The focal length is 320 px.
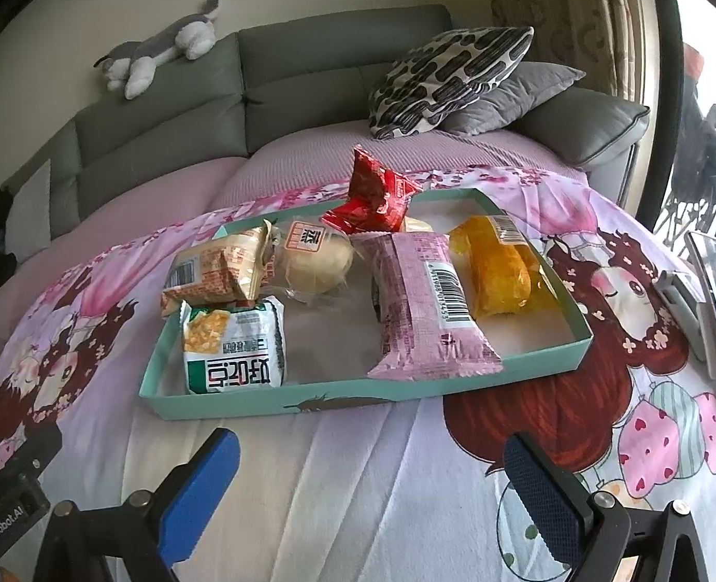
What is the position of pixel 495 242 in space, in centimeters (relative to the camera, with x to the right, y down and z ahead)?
(9.4, -3.5, 20.4)

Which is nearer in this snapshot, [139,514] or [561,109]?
[139,514]

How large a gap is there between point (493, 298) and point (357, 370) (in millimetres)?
100

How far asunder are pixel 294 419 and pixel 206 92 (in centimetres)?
117.9

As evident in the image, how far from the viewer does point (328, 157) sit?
1.848 feet

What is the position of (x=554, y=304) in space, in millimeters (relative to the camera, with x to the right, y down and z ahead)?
(133, 5, 187)

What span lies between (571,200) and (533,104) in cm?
38.4

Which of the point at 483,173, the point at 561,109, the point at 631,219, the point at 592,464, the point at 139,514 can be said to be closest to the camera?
the point at 139,514

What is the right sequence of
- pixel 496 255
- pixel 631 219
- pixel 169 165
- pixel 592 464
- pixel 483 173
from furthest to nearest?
pixel 169 165 > pixel 483 173 > pixel 631 219 > pixel 496 255 > pixel 592 464

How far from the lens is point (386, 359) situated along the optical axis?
144 millimetres

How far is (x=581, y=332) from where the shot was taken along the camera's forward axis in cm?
16.6

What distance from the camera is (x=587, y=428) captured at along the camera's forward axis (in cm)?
13.7

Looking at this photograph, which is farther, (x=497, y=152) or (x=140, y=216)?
(x=140, y=216)

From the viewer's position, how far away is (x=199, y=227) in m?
0.424

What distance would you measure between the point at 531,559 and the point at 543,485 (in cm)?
7.8

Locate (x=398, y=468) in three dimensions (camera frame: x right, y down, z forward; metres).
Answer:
(0.020, 0.090, 0.144)

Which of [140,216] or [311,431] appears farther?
[140,216]

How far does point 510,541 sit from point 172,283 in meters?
0.271

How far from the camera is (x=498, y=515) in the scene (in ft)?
0.373

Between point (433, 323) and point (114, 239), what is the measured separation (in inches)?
26.88

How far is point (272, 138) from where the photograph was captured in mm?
941

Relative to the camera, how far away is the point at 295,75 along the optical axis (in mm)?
902

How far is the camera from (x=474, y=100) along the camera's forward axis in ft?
1.794
